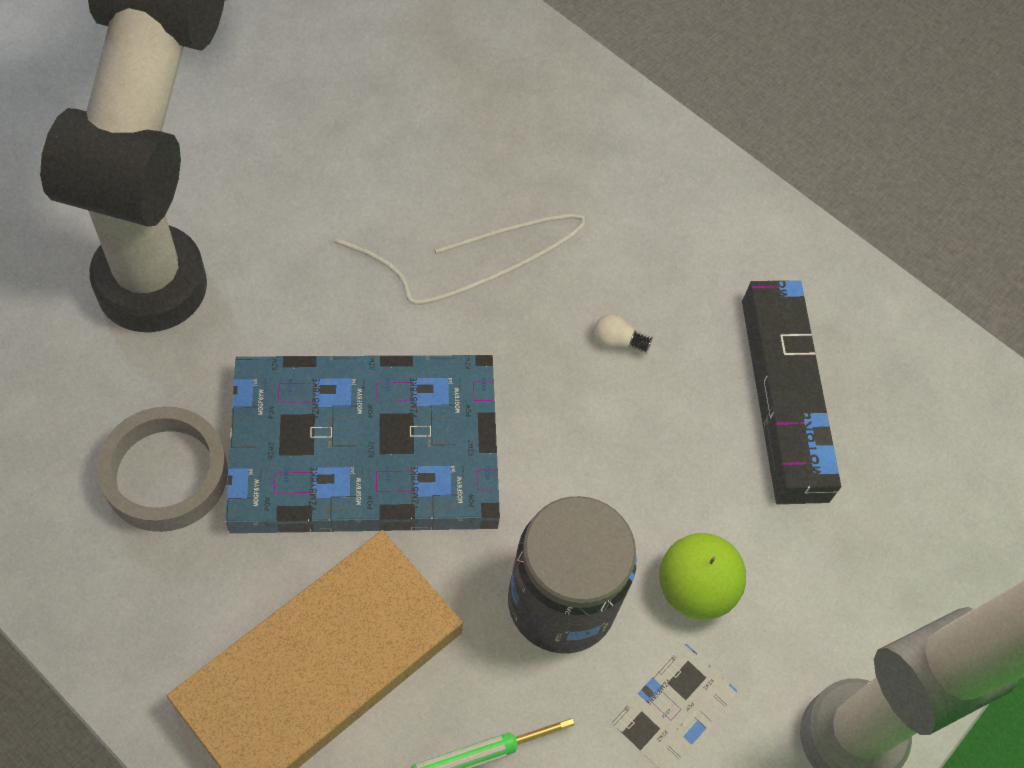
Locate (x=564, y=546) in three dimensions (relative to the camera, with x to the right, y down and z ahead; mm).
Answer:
(36, 112, 880)

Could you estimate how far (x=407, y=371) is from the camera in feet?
3.419

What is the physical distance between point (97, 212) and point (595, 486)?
43.9 cm

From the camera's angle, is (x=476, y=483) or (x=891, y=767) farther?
(x=476, y=483)

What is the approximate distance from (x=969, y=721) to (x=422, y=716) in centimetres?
41.4

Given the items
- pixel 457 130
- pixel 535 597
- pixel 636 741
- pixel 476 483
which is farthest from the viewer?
pixel 457 130

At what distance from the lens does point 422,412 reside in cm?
102.6

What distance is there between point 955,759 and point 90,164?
1.129 metres

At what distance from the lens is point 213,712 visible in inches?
35.44

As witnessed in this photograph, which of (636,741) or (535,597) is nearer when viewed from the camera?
(535,597)

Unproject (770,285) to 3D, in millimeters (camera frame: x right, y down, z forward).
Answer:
(222, -85, 1095)

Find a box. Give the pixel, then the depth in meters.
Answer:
(317, 661), 0.922 meters

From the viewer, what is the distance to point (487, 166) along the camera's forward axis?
3.857 ft

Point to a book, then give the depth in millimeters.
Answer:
(362,444), 1009 millimeters

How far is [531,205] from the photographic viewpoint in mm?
1159

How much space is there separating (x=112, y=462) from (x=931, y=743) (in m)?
0.662

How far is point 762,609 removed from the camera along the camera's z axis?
99.6 cm

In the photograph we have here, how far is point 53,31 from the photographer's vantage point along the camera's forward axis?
3.978 ft

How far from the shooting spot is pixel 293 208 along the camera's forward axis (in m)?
1.138
